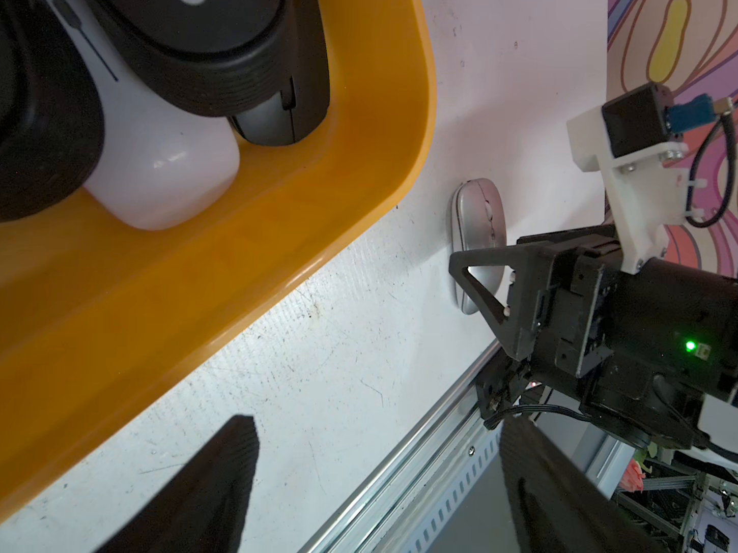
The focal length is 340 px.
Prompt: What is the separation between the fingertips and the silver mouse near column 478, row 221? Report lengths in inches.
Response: about 8.0 inches

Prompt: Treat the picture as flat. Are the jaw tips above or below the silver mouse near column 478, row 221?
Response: below

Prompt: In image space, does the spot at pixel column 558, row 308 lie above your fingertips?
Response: yes

